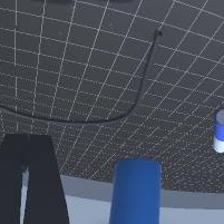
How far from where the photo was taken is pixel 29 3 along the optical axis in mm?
140

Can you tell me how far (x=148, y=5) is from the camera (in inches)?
5.48

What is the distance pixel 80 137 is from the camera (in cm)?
29.9

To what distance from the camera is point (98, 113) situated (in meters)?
0.247

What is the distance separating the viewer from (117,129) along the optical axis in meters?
0.275

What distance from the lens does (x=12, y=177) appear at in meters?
0.089
